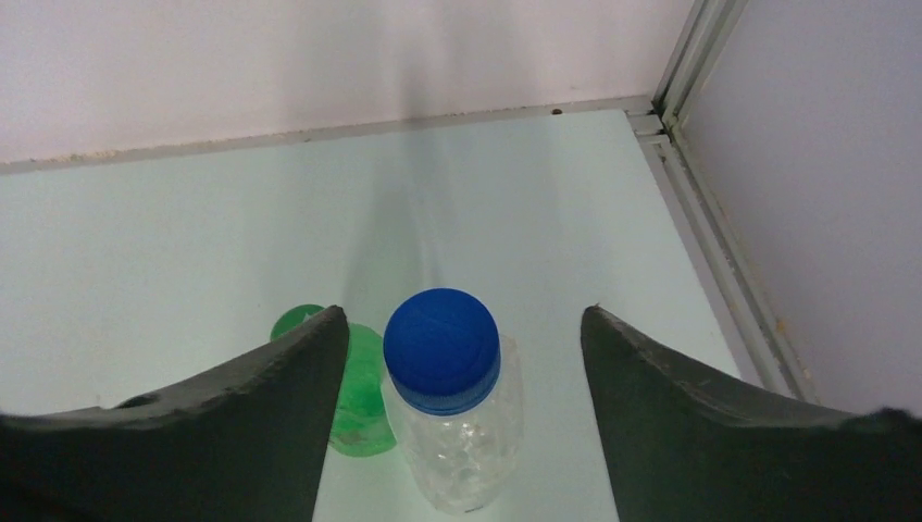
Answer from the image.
Compared with the blue cap located at (439,332), the green bottle is, in distance from the camera, farther.
Looking at the image, the green bottle is positioned relative to the blue cap located at (439,332) in this vertical direction: down.
